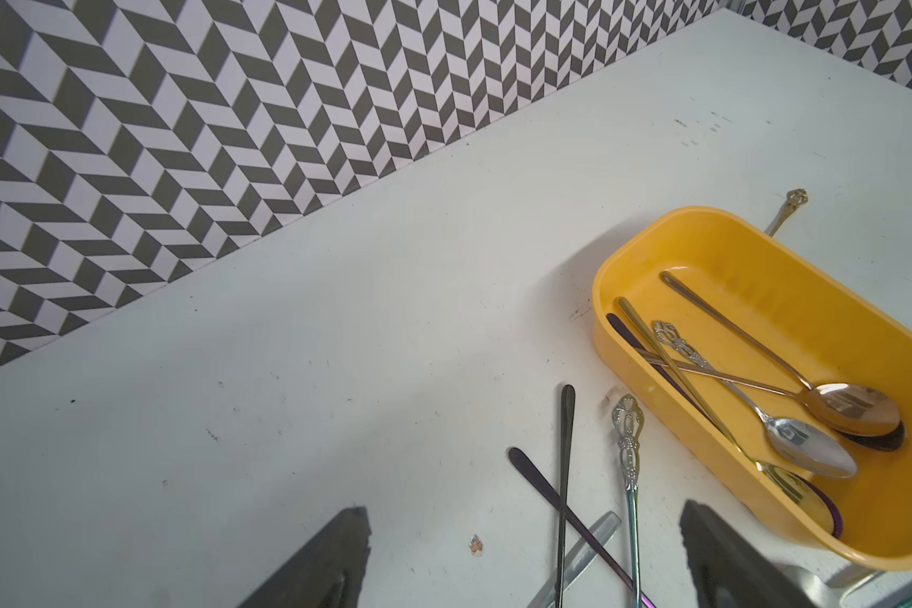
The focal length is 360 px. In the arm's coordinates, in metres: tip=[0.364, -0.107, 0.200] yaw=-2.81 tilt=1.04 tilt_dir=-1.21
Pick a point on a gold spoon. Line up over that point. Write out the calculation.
Gold spoon: at (822, 511)
Where the gripper would land: (518, 542)
Offset right in the image ≈ 0.209 m
Offset up in the image ≈ 0.017 m
Image right, in the arm's axes = (cos(yaw), sin(yaw)) = (cos(-2.81), sin(-2.81)) = (-0.946, -0.326)
Image up, in the arm's axes = (-sin(yaw), cos(yaw)) = (0.326, -0.946)
Move = offset right * image right + offset up * image up = 0.209 * (-0.946, -0.326) + 0.017 * (0.326, -0.946) = (-0.192, -0.084) m
Target = tip + move = (0.364, -0.107) + (-0.192, -0.084) = (0.172, -0.191) m
Length of the move = sqrt((-0.192)^2 + (-0.084)^2) = 0.210 m
Lined up before the move (within 0.02 m)? 0.210 >= 0.02, so no
